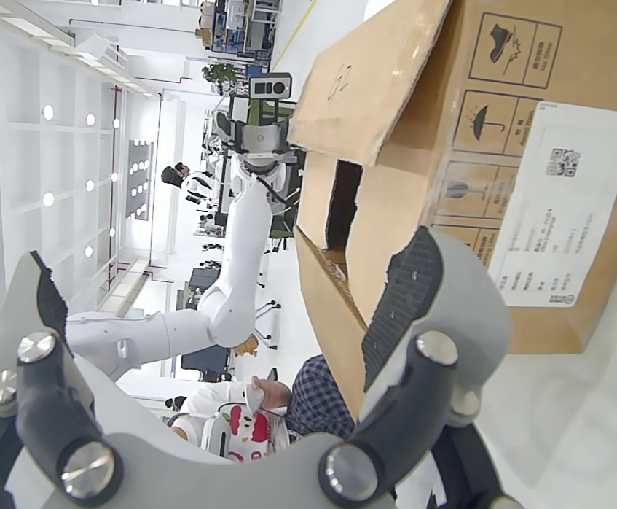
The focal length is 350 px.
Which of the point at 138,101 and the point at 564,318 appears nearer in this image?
the point at 564,318

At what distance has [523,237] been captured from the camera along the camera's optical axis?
9.59 inches

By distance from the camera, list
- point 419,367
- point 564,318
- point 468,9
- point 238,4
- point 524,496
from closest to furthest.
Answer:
point 419,367 < point 468,9 < point 564,318 < point 524,496 < point 238,4

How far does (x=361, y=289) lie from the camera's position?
1.019ft

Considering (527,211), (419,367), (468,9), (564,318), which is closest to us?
(419,367)

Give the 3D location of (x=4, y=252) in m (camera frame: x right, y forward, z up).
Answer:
(-4.196, 4.041, -0.009)

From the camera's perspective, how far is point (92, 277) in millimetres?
5970

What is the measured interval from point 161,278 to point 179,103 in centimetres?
340.2

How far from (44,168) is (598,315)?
20.443 ft

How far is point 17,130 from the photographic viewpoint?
4015mm

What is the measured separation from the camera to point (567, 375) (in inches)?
12.16

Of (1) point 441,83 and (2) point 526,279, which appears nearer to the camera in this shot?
(1) point 441,83

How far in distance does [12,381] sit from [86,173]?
23.296 feet

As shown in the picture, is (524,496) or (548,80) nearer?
(548,80)

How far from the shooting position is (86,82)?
539.3cm

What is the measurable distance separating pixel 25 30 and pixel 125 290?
4488mm

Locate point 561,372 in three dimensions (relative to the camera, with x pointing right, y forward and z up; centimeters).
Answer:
(20.0, 31.4, -9.4)

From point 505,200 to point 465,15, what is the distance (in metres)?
0.107

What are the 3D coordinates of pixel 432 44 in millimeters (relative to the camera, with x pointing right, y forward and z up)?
(65, 188, 110)

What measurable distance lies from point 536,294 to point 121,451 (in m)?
0.277

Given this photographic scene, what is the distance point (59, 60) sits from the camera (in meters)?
4.671

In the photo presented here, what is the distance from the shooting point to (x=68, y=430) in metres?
0.059

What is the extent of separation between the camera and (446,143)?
0.684 ft
